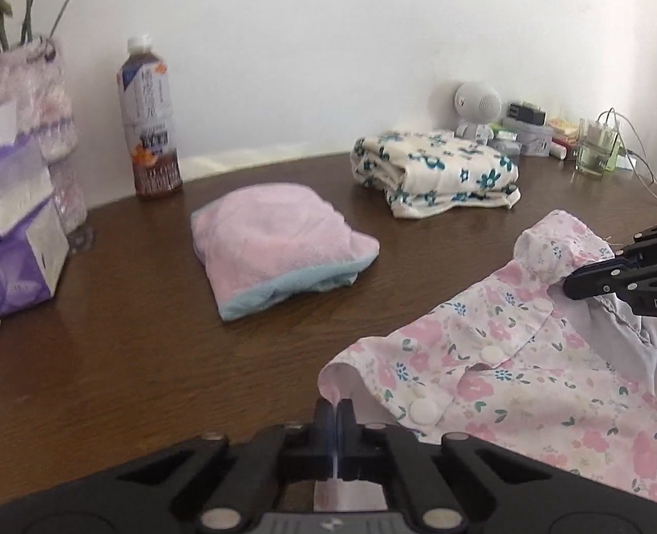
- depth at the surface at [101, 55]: 363 mm.
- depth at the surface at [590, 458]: 142 mm.
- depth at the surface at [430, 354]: 201 mm.
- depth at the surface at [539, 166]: 594 mm.
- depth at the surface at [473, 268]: 300 mm.
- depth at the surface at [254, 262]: 255 mm.
